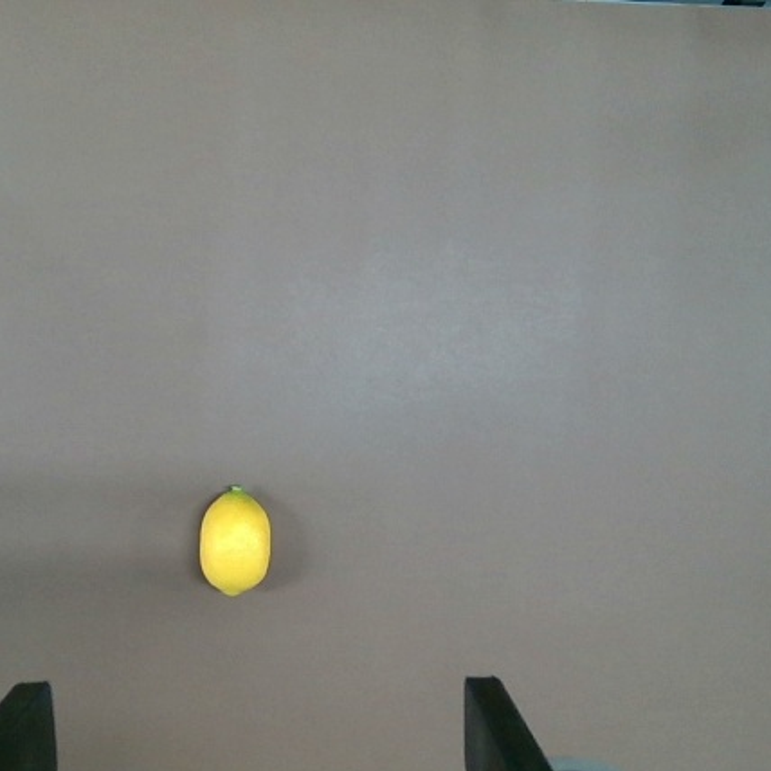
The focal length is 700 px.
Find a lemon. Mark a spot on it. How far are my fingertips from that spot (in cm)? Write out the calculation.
Where the fingertips would meet: pixel (261, 689), depth ≈ 16.4 cm
Lemon: pixel (236, 526), depth ≈ 58.2 cm
Forward = object depth − fingertip depth = 58.2 − 16.4 = 41.8 cm
Right of the fingertips ≈ -4.8 cm
Down from the fingertips ≈ 1.7 cm
Distance = √(forward² + right² + down²) = √(41.8² + (-4.8)² + 1.7²) = 42.1 cm
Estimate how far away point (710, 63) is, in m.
0.611
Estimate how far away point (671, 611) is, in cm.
64.3
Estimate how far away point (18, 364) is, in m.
0.629
